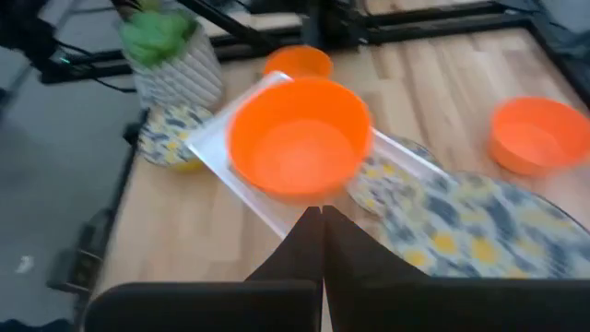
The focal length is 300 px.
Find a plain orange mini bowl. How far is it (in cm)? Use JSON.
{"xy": [300, 135], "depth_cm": 28.8}
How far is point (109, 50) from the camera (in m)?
0.679
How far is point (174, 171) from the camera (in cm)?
48.9
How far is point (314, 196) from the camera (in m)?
0.237
